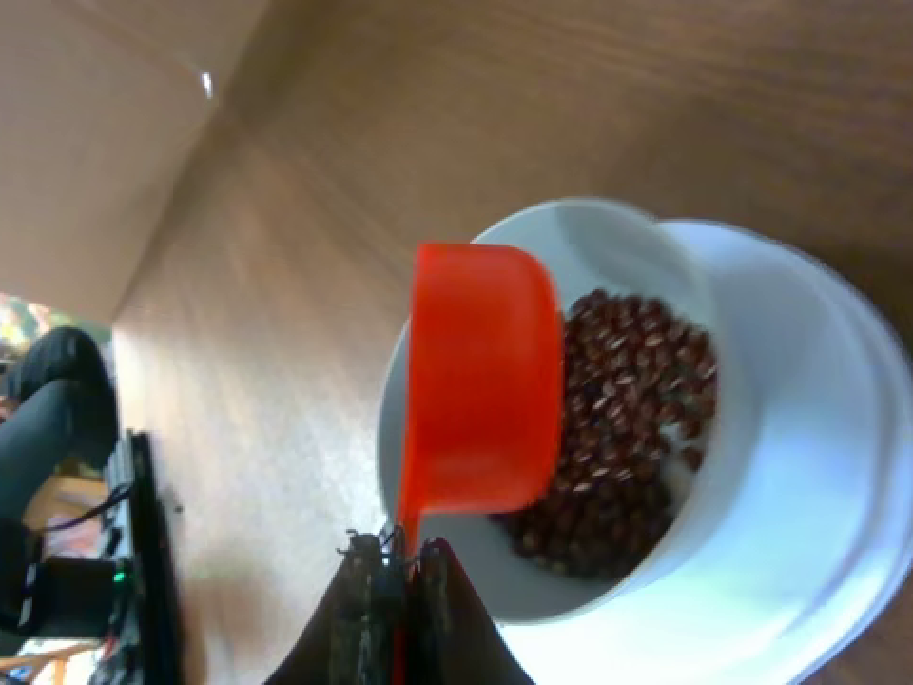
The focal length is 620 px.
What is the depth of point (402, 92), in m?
0.463
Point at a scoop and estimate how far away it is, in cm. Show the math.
Pixel: (482, 434)
Opposite edges: (409, 397), (559, 407)
Span in pixels = sqrt((559 - 409)^2 + (407 - 397)^2) = 150 px
Actual span: about 2.6 cm
Distance = focal length * actual span / span in pixels = 620 * 2.6 / 150 = 10.7 cm
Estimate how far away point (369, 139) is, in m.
0.479
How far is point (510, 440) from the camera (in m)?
0.100
